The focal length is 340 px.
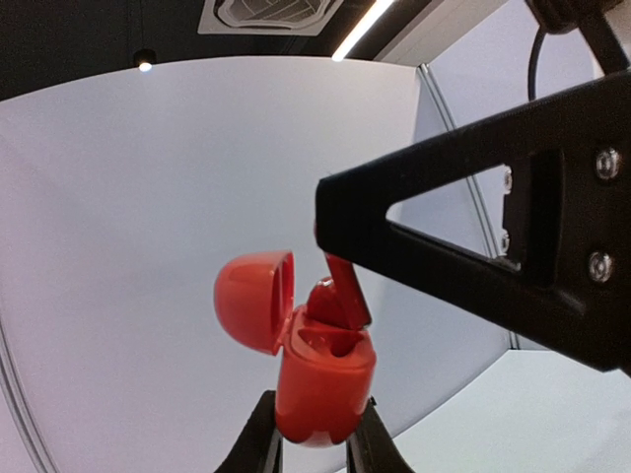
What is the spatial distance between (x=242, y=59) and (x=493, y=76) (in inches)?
25.97

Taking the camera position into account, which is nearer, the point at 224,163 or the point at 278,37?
the point at 224,163

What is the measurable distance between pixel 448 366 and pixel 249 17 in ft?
7.281

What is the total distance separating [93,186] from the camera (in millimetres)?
514

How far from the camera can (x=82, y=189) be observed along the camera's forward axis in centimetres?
50.6

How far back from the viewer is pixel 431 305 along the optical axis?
2.537 feet

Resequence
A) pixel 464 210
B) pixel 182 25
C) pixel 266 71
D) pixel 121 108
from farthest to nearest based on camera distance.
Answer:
pixel 182 25
pixel 464 210
pixel 266 71
pixel 121 108

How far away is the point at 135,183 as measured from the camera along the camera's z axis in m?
0.546

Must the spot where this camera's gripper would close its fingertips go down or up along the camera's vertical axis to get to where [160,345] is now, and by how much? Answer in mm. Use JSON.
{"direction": "down", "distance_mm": 145}

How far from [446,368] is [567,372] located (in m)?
0.315

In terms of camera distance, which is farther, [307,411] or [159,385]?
[159,385]

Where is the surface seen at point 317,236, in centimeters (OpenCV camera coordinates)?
(0.1, 0.1, 6.9)

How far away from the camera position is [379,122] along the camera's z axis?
2.675 feet

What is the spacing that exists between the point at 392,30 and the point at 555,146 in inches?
120.01

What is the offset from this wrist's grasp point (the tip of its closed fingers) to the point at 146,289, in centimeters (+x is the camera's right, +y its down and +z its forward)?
(-28.8, 4.8, 43.3)

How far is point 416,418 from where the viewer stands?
69.3cm

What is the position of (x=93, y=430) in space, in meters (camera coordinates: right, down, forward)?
(-0.389, 0.352, 0.433)

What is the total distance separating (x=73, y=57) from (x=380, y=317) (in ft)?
7.984

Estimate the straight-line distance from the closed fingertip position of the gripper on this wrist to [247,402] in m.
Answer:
0.547

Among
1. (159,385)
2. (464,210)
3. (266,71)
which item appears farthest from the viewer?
(464,210)

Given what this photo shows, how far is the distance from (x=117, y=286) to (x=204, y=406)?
26.1cm

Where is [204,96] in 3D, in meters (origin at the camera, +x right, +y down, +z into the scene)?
(-0.223, -0.278, 0.628)

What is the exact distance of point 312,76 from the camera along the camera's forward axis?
29.70 inches

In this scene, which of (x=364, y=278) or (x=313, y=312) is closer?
(x=313, y=312)

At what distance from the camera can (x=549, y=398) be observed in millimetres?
533

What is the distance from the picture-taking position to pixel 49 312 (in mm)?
448

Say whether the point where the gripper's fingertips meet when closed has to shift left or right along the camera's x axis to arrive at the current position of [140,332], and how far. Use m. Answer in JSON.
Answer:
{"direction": "left", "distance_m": 0.297}
